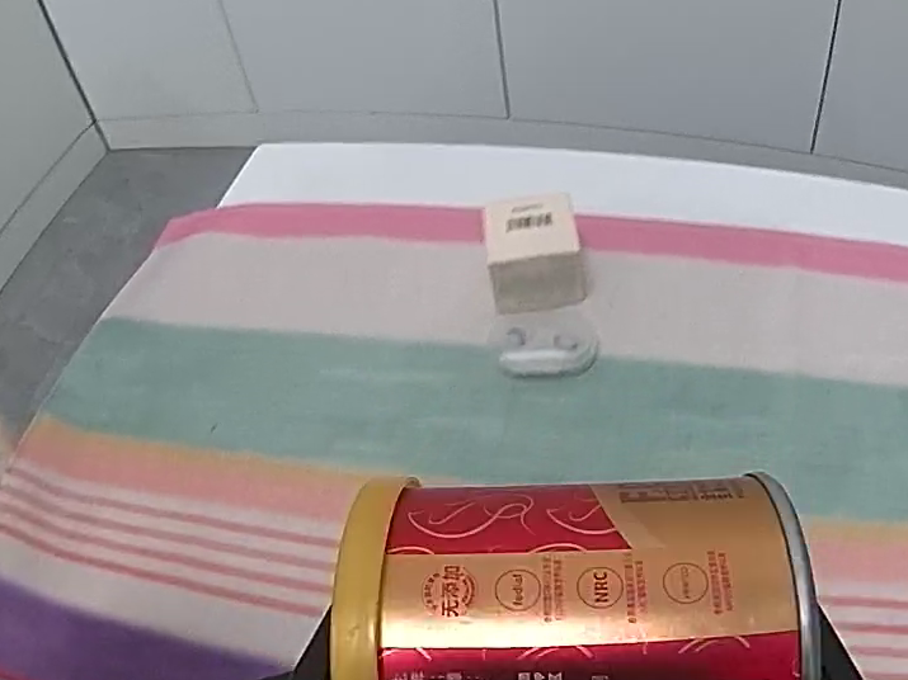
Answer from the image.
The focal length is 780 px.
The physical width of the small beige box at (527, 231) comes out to 0.050 m.
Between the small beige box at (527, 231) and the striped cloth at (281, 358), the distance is 0.163 m.
